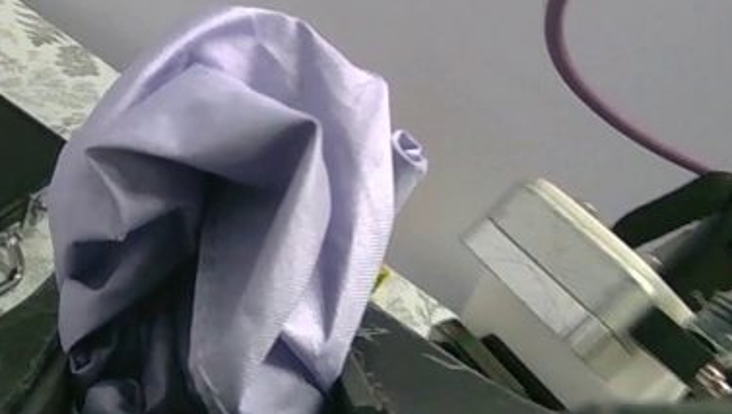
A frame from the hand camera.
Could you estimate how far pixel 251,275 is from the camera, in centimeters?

~8.8 cm

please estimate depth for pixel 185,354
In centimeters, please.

~9.2 cm

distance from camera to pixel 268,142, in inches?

~3.6 in

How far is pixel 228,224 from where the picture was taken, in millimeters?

~92 mm

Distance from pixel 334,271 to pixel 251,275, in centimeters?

~1.0 cm

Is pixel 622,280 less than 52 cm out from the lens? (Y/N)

Y

